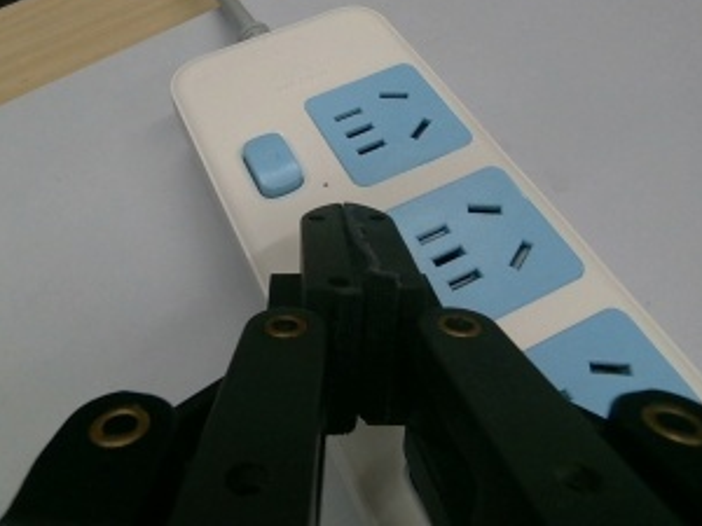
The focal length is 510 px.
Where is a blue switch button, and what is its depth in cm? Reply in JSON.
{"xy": [270, 162], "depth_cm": 12.9}
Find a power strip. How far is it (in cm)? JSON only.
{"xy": [326, 120], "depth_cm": 13.7}
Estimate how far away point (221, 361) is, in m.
0.14
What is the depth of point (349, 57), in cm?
15.0
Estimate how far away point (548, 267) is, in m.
0.11
